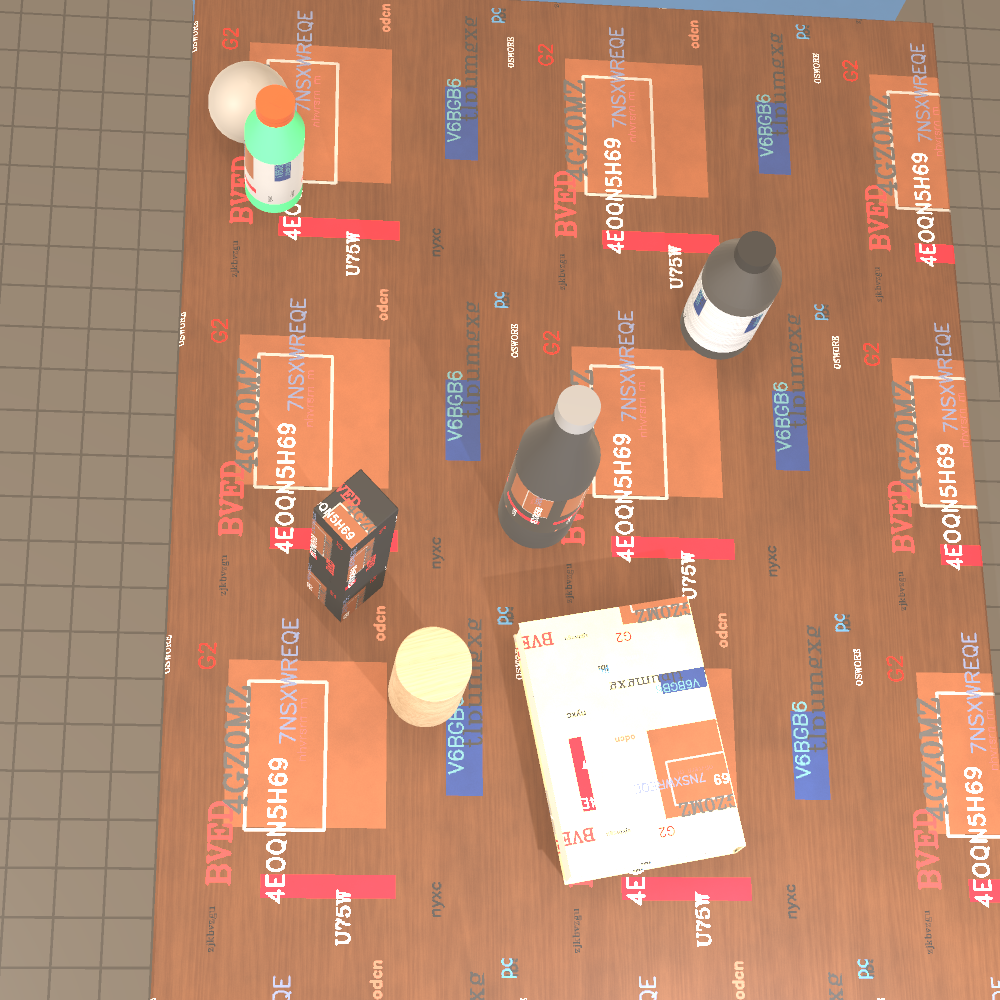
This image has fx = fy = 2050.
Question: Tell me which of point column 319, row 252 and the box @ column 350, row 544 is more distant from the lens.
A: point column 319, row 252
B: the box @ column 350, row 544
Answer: A: point column 319, row 252

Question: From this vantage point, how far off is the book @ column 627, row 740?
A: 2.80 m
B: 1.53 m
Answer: B: 1.53 m

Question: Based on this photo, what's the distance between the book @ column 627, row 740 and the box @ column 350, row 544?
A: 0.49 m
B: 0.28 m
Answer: B: 0.28 m

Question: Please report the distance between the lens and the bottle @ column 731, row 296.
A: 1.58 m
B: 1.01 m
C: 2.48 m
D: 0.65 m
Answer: A: 1.58 m

